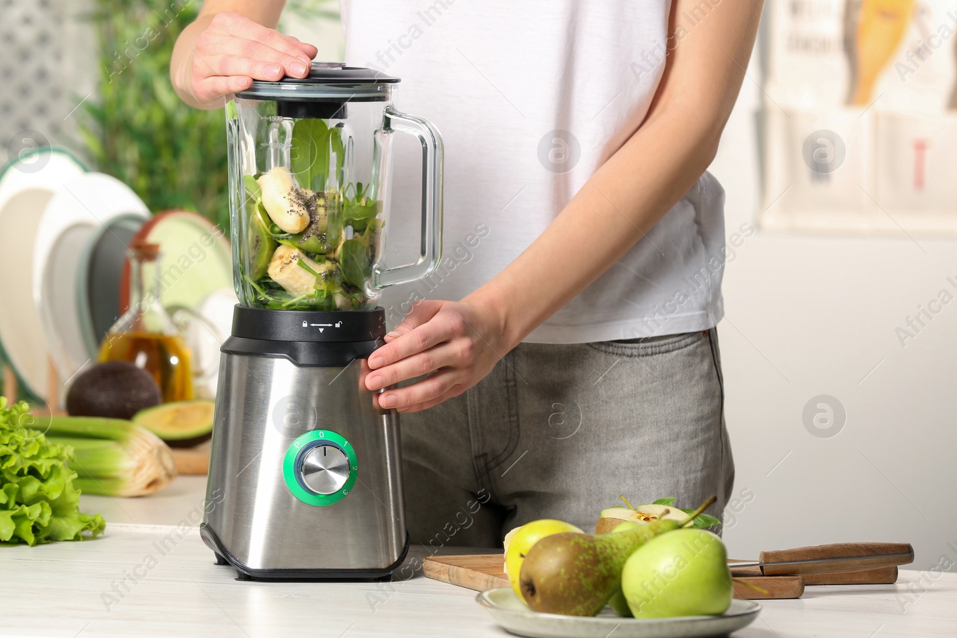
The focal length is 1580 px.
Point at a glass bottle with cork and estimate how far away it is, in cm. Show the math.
Pixel: (151, 330)
Endpoints: (130, 245), (167, 402)
Apparent size = sqrt((167 - 130)**2 + (402 - 245)**2) = 161 px
Physical size ~ 16.6 cm
Distance = focal length * physical size / apparent size = 1580 * 16.6 / 161 = 162.9 cm
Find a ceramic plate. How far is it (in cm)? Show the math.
Pixel: (16, 256)
Endpoints: (22, 385), (27, 152)
Apparent size = sqrt((27 - 22)**2 + (385 - 152)**2) = 233 px
Physical size ~ 28.1 cm
Distance = focal length * physical size / apparent size = 1580 * 28.1 / 233 = 190.5 cm
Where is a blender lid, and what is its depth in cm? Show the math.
Pixel: (324, 85)
Endpoints: (238, 93), (399, 81)
Apparent size = sqrt((399 - 238)**2 + (93 - 81)**2) = 161 px
Physical size ~ 11.0 cm
Distance = focal length * physical size / apparent size = 1580 * 11.0 / 161 = 108.0 cm
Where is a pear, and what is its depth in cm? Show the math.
Pixel: (585, 566)
Endpoints: (522, 595), (714, 498)
Apparent size = sqrt((714 - 522)**2 + (595 - 498)**2) = 215 px
Physical size ~ 13.0 cm
Distance = focal length * physical size / apparent size = 1580 * 13.0 / 215 = 95.5 cm
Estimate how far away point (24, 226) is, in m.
1.930
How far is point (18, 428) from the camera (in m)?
1.233
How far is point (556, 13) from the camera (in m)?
1.224
